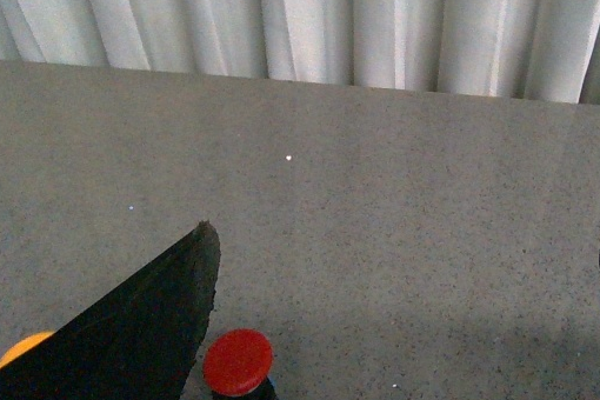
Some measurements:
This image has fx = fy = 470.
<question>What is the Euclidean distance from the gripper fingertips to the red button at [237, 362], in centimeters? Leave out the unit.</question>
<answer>20</answer>
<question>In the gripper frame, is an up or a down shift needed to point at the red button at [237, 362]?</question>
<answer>down</answer>
